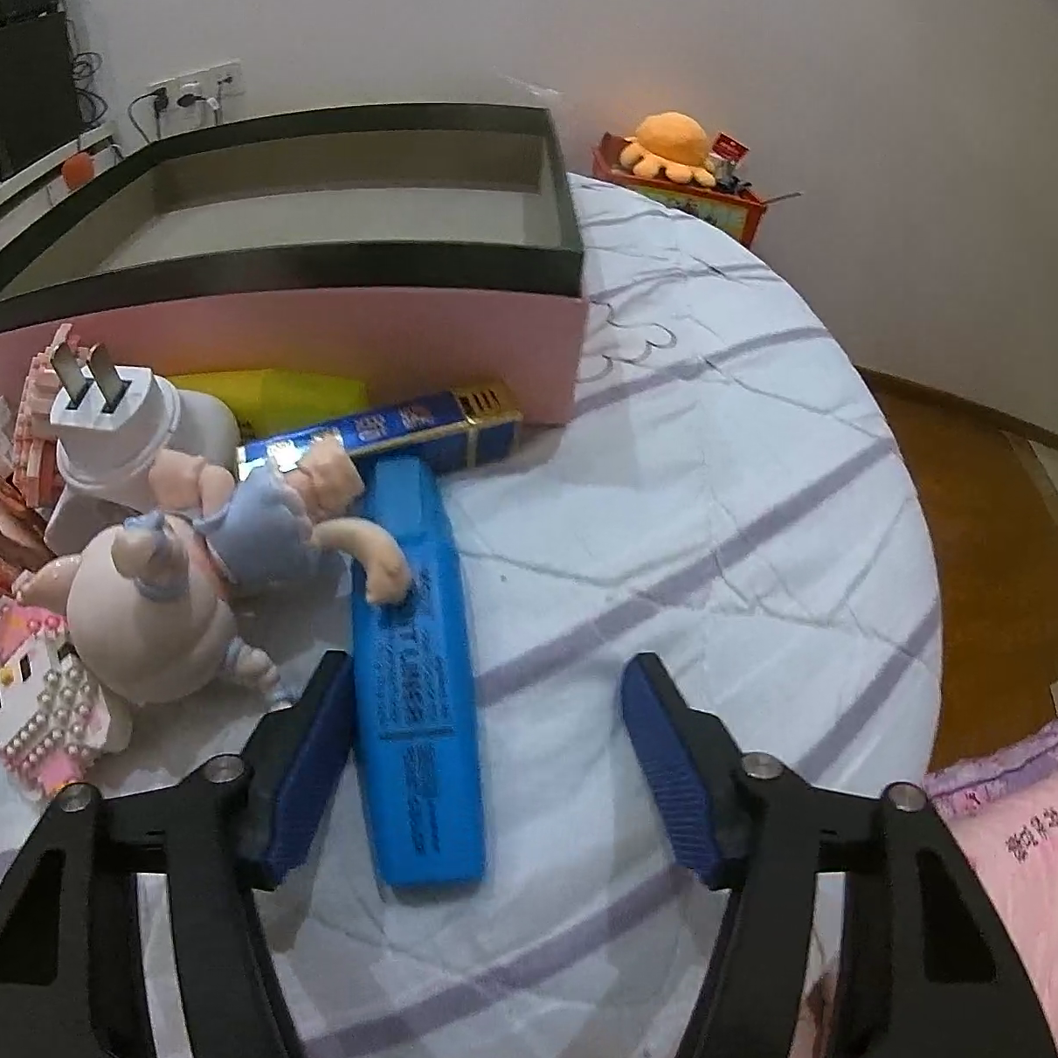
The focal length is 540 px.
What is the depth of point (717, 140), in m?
0.86
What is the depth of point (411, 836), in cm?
8.9
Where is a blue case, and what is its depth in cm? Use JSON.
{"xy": [418, 716], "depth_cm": 10.2}
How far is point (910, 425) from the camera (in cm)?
133.6
